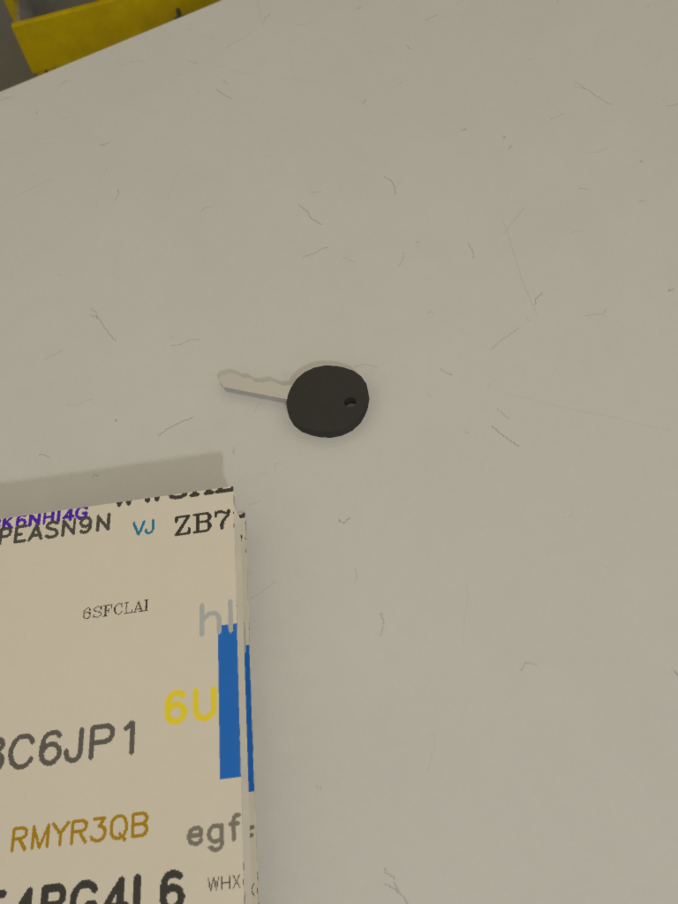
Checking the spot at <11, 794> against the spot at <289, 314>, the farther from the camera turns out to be the spot at <289, 314>.
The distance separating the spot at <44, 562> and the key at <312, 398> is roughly 0.10 m.
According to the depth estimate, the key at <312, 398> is 0.29 m from the camera.
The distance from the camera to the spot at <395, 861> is 0.22 m.
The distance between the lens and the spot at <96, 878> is 0.21 m.
